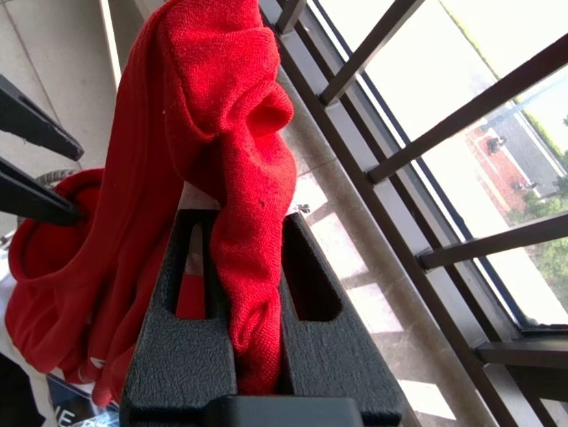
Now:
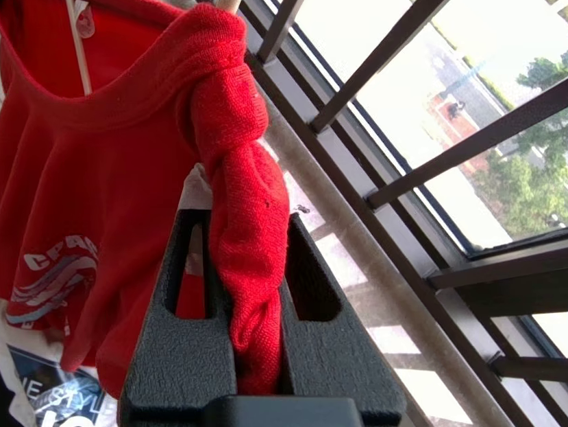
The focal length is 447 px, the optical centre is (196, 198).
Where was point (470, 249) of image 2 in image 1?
[524, 322]
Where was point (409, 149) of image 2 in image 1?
[468, 209]
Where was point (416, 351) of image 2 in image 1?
[451, 418]
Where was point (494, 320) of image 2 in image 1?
[544, 402]
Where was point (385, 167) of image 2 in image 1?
[440, 225]
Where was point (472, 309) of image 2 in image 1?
[521, 388]
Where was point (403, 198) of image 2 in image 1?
[458, 263]
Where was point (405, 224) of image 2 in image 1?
[456, 287]
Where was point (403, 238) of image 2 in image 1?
[453, 303]
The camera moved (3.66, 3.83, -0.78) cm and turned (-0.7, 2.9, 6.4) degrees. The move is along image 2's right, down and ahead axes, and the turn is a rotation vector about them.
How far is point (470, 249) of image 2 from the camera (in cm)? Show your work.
In image 1: (524, 322)
Lens distortion: small
Without the rotation = (524, 322) rotated by (0.7, -2.9, -6.4) degrees = (500, 277)
Parallax in x = 500 − 470 = 30 px
Pixels from centre = 500 − 196 = 304 px
Depth = (focal length × move right − pixels from centre × move ahead) / parallax = (447 × 3.66 − 304 × (-0.78)) / 30 = (1636.02 − (-237.12)) / 30 = 1873.14 / 30 = 62.4 cm
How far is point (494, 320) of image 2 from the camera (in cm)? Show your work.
In image 1: (544, 402)
Lens distortion: small
Without the rotation = (544, 402) rotated by (0.7, -2.9, -6.4) degrees = (527, 351)
Parallax in x = 527 − 494 = 33 px
Pixels from centre = 527 − 196 = 331 px
Depth = (focal length × move right − pixels from centre × move ahead) / parallax = (447 × 3.66 − 331 × (-0.78)) / 33 = (1636.02 − (-258.18)) / 33 = 1894.2 / 33 = 57.4 cm
